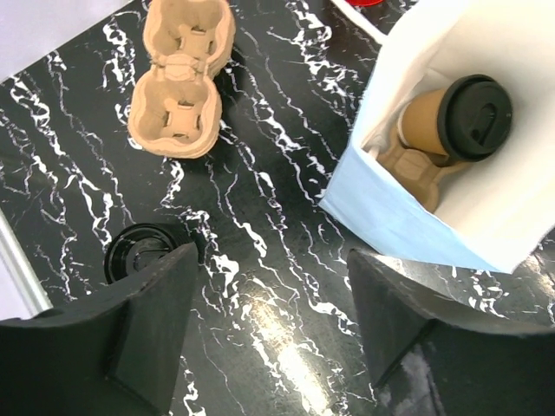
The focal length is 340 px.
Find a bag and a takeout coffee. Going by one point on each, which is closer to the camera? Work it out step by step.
Bag: pixel (492, 217), depth ≈ 25.6 cm
Takeout coffee: pixel (460, 121), depth ≈ 33.0 cm
Comparison: 25.6 < 33.0
Closer to the camera: bag
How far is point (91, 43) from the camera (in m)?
0.498
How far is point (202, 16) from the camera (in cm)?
44.4
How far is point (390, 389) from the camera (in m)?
0.096
